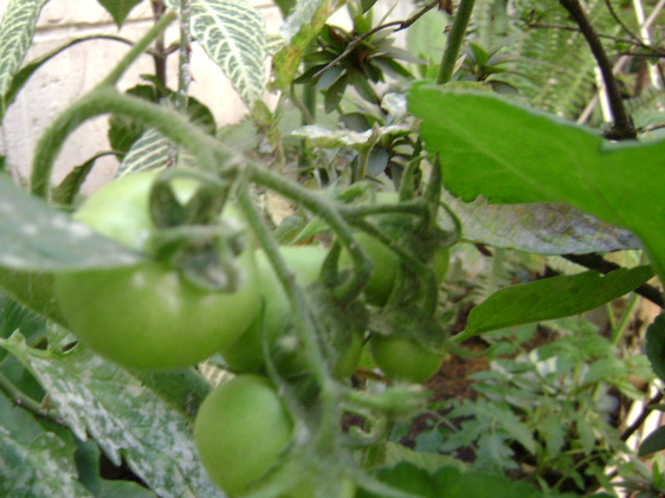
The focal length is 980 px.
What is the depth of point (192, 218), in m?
0.24
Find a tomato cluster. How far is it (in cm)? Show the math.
Location: (226, 329)
Edges: (77, 219), (354, 485)
Span in the image = √((354 - 77)² + (485 - 219)²) = 384 px
True span ≈ 9.9 cm
Depth = focal length · true span / span in the image = 980 · 9.9 / 384 = 25.3 cm
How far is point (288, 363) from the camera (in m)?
0.28
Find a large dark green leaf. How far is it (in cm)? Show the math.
Location: (553, 299)
Edges: (458, 335), (652, 273)
Span in the image = √((652 - 458)² + (335 - 273)²) = 204 px
True span ≈ 7.9 cm
Depth = focal length · true span / span in the image = 980 · 7.9 / 204 = 38.0 cm
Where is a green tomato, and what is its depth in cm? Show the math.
Location: (149, 291)
Edges: (76, 213), (208, 355)
Span in the image = √((208 - 76)² + (355 - 213)²) = 194 px
True span ≈ 4.8 cm
Depth = focal length · true span / span in the image = 980 · 4.8 / 194 = 24.2 cm
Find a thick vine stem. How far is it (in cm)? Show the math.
Location: (299, 321)
Edges: (245, 183), (333, 444)
Span in the image = √((333 - 245)² + (444 - 183)²) = 275 px
True span ≈ 7.2 cm
Depth = focal length · true span / span in the image = 980 · 7.2 / 275 = 25.7 cm
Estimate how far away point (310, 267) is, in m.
0.29
